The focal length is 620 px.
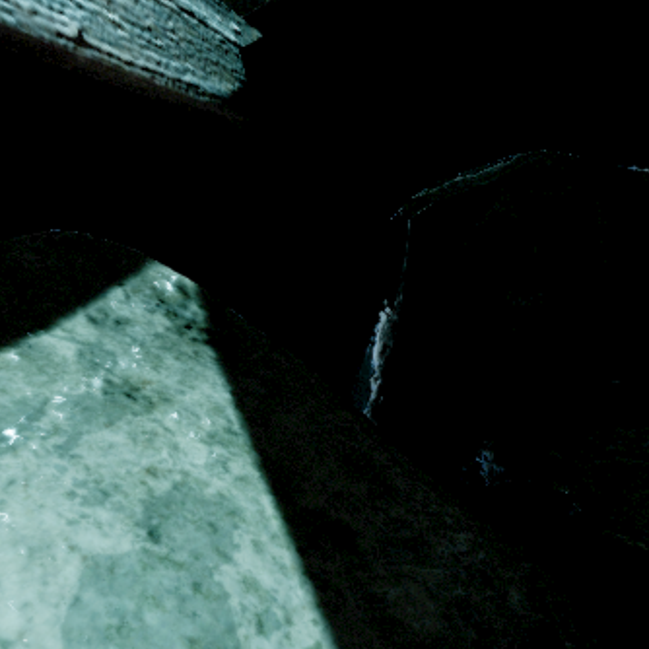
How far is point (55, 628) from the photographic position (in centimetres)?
81

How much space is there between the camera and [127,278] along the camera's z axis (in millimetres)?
2103

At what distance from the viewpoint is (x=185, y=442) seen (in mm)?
1469

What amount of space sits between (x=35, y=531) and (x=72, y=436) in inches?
13.1

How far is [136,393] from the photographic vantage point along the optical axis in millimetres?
1566

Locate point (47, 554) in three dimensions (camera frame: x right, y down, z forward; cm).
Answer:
(-46, 39, 94)

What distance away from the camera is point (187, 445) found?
1456 millimetres

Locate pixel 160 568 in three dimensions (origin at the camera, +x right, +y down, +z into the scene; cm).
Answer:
(-30, 45, 105)

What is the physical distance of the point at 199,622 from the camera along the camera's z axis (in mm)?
974

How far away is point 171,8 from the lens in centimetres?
264

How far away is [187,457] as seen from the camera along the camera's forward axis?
1.41 meters

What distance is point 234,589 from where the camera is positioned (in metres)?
1.09

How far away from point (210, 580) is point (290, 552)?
24cm

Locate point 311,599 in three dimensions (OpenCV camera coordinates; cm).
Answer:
(-2, 55, 118)
